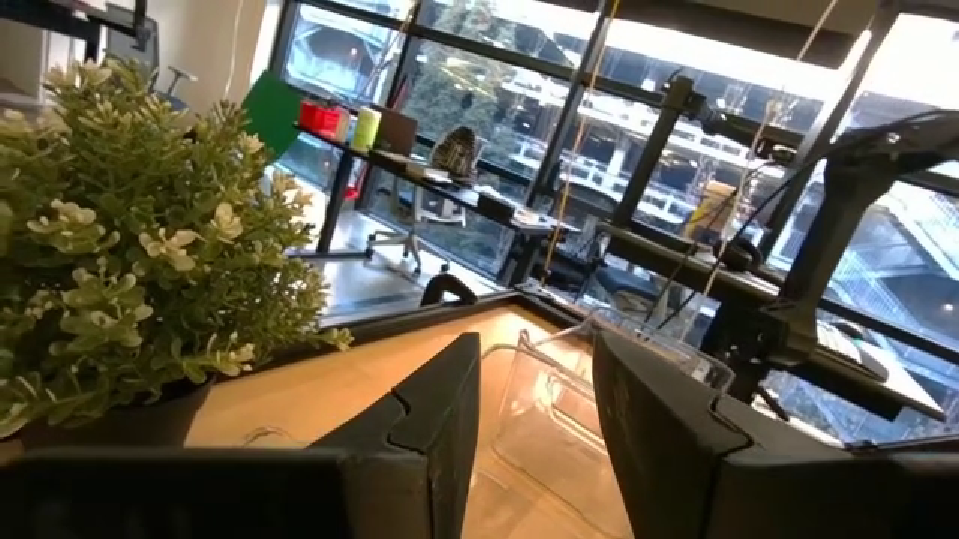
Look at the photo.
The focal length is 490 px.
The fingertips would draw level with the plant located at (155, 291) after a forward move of 89 mm.
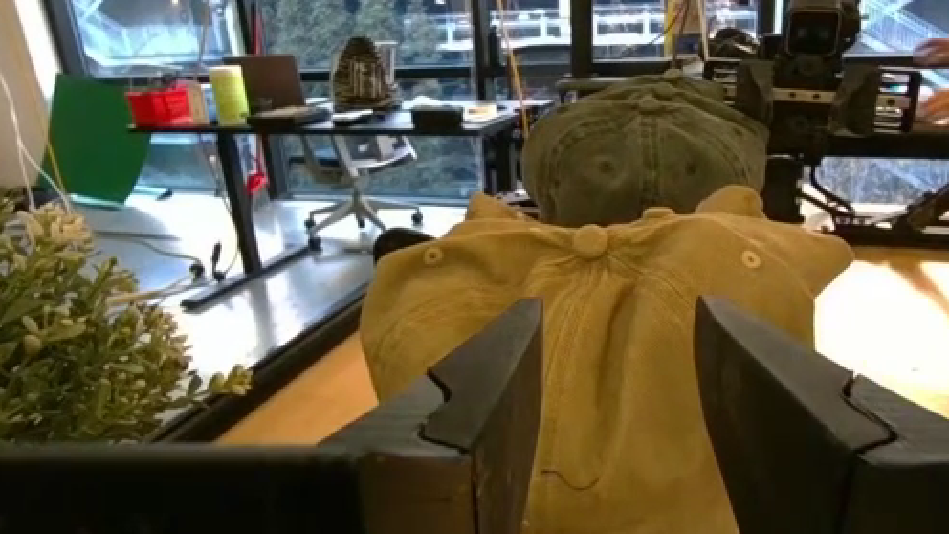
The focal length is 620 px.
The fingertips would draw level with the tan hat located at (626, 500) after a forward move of 90 mm.
